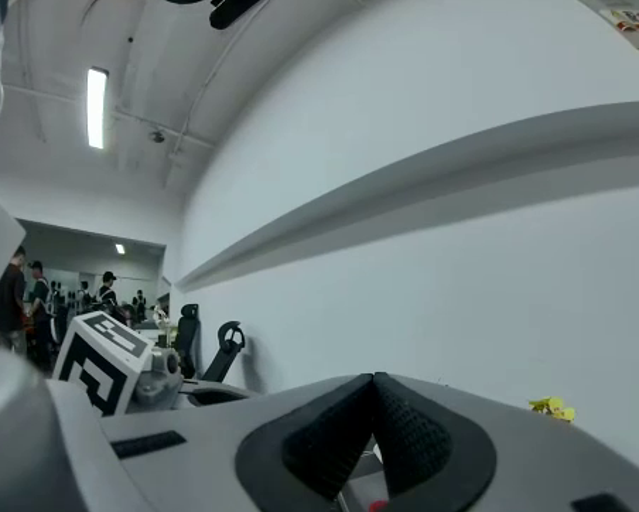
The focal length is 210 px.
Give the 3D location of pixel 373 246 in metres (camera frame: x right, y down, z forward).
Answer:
(0.194, -0.035, 0.750)

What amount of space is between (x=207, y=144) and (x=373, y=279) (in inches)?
117.01

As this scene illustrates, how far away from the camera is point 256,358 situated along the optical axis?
1.299 m

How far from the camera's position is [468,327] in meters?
0.466

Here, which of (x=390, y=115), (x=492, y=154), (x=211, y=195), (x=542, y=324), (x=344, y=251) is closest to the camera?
(x=542, y=324)

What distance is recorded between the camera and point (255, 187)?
1254 millimetres

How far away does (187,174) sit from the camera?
10.910ft

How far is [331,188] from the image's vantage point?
72.6cm

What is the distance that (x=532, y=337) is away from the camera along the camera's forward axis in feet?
1.106

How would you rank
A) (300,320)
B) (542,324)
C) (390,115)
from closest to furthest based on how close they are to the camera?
(542,324) → (390,115) → (300,320)

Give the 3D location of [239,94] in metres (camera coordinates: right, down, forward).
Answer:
(-0.901, -1.661, 1.975)

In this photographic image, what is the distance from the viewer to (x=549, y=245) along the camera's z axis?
1.112 feet

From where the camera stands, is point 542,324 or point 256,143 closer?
point 542,324

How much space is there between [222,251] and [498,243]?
1.559 meters

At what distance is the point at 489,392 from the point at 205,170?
3437 mm

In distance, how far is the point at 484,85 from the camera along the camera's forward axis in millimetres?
376

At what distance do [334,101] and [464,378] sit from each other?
3.810 feet

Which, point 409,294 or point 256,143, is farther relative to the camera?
point 256,143

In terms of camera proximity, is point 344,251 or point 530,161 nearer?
point 530,161

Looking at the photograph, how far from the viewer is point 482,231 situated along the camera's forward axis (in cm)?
47.8

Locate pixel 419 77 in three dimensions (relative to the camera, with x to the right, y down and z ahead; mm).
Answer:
(288, -598, 537)

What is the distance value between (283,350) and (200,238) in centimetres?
163.1

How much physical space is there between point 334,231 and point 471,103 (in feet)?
2.204
